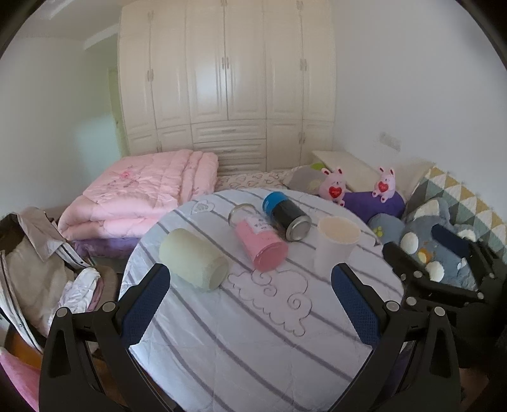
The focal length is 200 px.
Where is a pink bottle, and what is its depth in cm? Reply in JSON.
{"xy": [265, 246], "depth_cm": 31.2}
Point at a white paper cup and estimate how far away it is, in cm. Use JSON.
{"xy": [338, 234], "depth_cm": 28.7}
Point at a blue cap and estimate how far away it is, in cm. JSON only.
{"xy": [273, 198], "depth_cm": 44.3}
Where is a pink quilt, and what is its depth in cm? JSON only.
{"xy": [127, 199], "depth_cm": 88.0}
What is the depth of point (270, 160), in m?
2.186
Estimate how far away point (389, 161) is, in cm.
119.0
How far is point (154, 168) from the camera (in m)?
1.255
